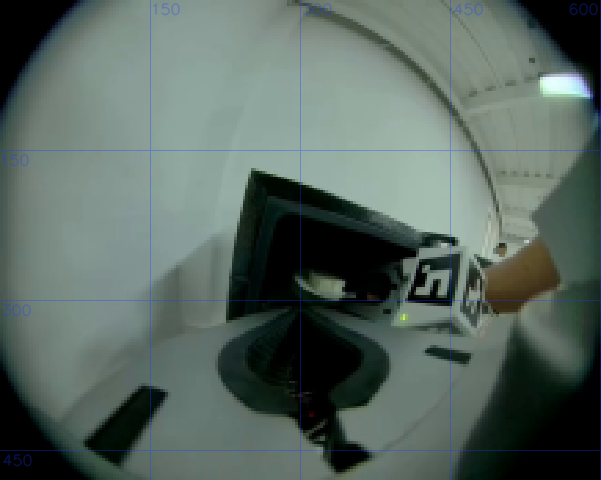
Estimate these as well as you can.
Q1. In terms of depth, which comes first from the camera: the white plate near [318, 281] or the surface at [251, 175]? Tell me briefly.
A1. Closer: the surface at [251, 175]

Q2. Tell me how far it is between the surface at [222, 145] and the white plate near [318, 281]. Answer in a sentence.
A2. My estimate is 656 mm.

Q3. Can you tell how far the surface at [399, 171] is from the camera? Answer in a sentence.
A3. Its depth is about 752 mm.

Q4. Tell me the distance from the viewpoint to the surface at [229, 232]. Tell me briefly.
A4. 577 mm.

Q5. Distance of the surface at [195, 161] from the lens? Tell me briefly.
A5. 475 mm or so.

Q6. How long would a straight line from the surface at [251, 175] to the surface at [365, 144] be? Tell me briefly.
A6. About 816 mm.

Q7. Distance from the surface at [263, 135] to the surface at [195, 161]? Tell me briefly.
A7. Around 315 mm.

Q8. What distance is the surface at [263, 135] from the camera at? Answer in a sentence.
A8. The depth is 541 mm.

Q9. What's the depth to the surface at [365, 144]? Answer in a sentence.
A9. The depth is 663 mm.

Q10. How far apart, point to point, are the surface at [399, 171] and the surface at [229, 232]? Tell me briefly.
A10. Approximately 1040 mm.

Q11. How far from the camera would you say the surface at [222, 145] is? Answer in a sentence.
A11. I'd say 500 mm.

